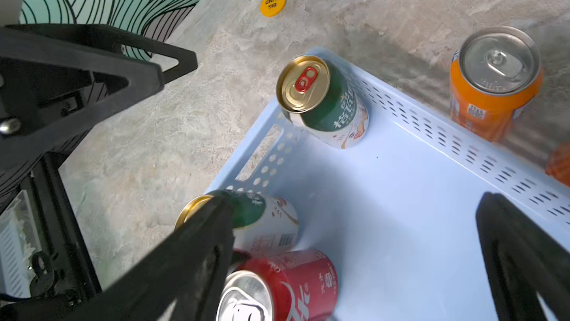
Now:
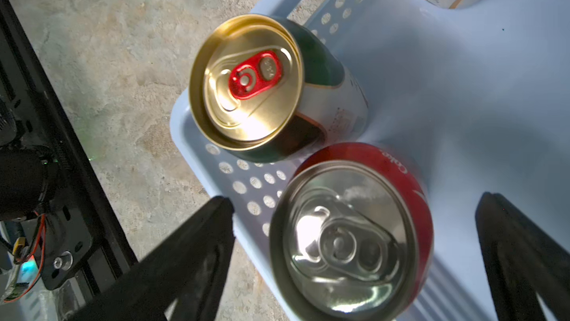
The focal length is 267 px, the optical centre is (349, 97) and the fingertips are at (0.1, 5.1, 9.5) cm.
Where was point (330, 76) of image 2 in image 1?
[247, 219]
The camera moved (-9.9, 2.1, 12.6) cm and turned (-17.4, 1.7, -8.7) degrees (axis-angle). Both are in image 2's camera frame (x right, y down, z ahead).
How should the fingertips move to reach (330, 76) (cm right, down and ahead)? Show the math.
Match in image 1: (247, 219)
Lens distortion: small
Without the rotation = (247, 219) rotated by (17.4, -1.7, 8.7) degrees = (236, 116)
Disparity in x = 236 - 330 = -94 px
Pixels from centre = 236 - 349 = -113 px
Depth = (focal length * move right - pixels from centre * move ahead) / disparity = (267 * (-9.9) - (-113) * 12.6) / (-94) = (-2643.3 - (-1423.8)) / (-94) = -1219.5 / (-94) = 13.0 cm
Right of the camera = (x - centre x) * depth / focal length = (330 - 349) * 13.0 / 267 = -0.9 cm
Down from the camera = (y - centre y) * depth / focal length = (76 - 97) * 13.0 / 267 = -1.0 cm
From the fingertips = (right, down, depth) - fingertips = (-0.9, -1.0, 13.0) - (0.1, 5.1, 9.5) = (-1.0, -6.1, 3.5) cm
Between the fingers? no
